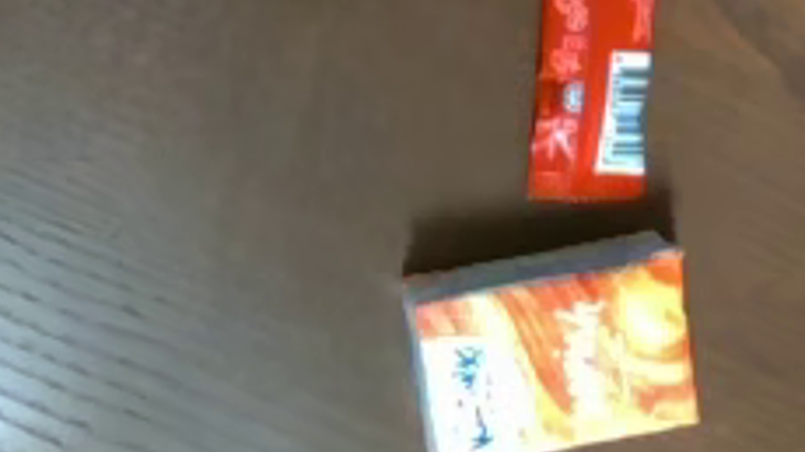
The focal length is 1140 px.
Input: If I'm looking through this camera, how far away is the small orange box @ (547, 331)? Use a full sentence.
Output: From the viewpoint of this photo, the small orange box @ (547, 331) is 29.4 centimeters away.
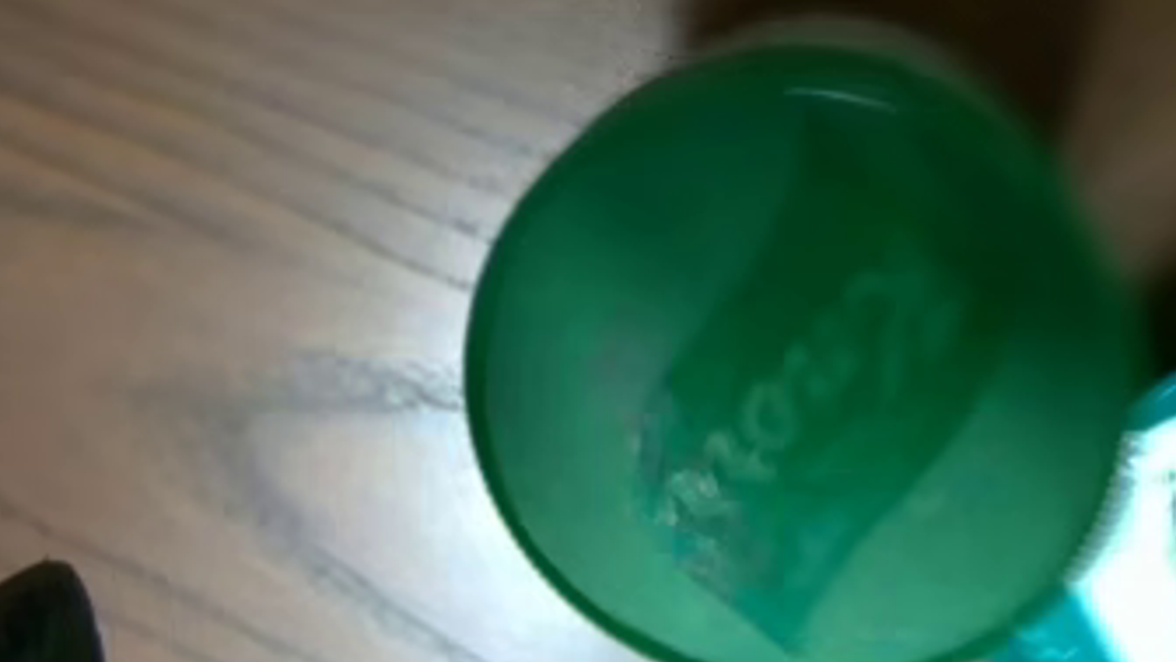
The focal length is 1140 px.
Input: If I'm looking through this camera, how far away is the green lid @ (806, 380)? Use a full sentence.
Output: From the viewpoint of this photo, the green lid @ (806, 380) is 11.0 centimeters away.
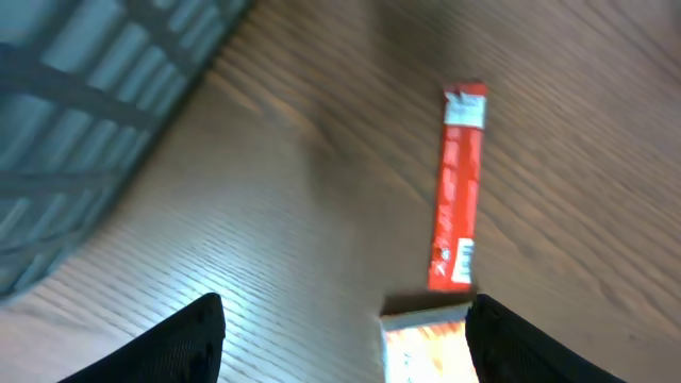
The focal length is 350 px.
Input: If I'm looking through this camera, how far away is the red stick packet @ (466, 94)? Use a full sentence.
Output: From the viewpoint of this photo, the red stick packet @ (466, 94) is 26.0 centimeters away.
